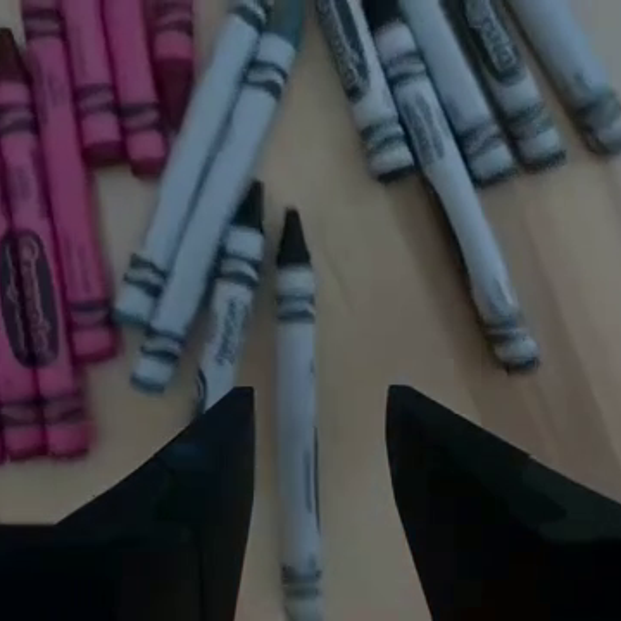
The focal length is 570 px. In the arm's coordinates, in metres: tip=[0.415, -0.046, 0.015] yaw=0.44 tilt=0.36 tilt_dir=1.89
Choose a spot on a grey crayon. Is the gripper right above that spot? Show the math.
Grey crayon: pixel (297, 401)
Going straight down, the gripper lands at: (308, 394)
Offset right in the picture ≈ -0.003 m
Offset up in the picture ≈ -0.001 m
Picture right, in the arm's axes = (cos(yaw), sin(yaw)) = (cos(0.44), sin(0.44)) = (0.905, 0.426)
Picture up, in the arm's axes = (-sin(yaw), cos(yaw)) = (-0.426, 0.905)
Move = offset right * picture right + offset up * picture up = -0.003 * (0.905, 0.426) + (-0.001) * (-0.426, 0.905) = (-0.002, -0.002) m
New position = tip + move = (0.415, -0.046) + (-0.002, -0.002) = (0.413, -0.048) m
Distance to move = sqrt((-0.002)^2 + (-0.002)^2) = 0.003 m
Lined up (within 0.02 m)? 0.003 < 0.02, so yes
